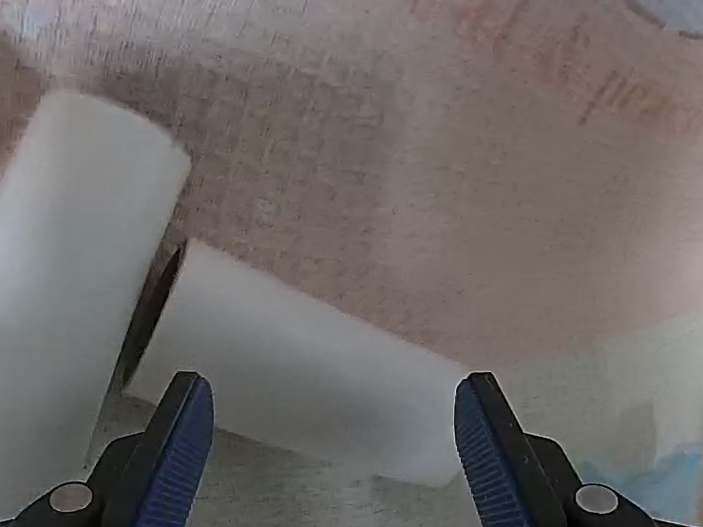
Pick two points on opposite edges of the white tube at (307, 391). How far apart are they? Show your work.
True size ≈ 4.2 cm
Opposite edges: (284, 448), (341, 311)
Apparent size = √((341 - 284)² + (448 - 311)²) = 148 px
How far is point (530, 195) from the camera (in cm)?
24.7
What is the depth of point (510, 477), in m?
0.08
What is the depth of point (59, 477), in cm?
11.2
